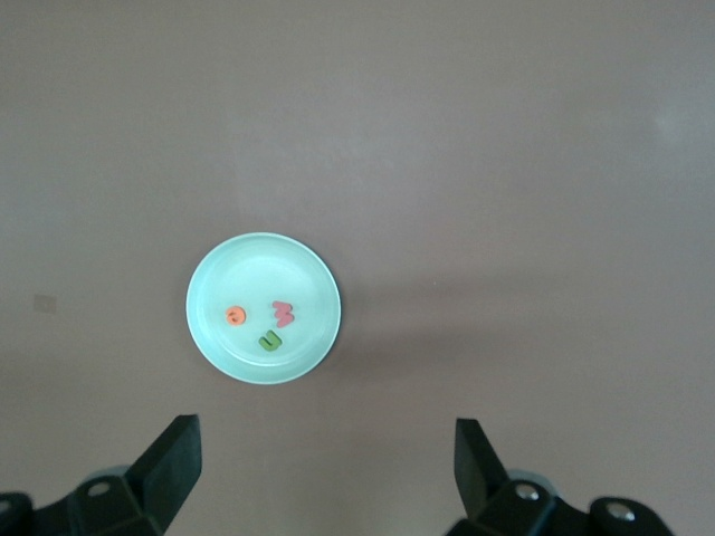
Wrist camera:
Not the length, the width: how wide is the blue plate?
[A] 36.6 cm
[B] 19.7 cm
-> B
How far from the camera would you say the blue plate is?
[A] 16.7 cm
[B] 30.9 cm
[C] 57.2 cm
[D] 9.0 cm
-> C
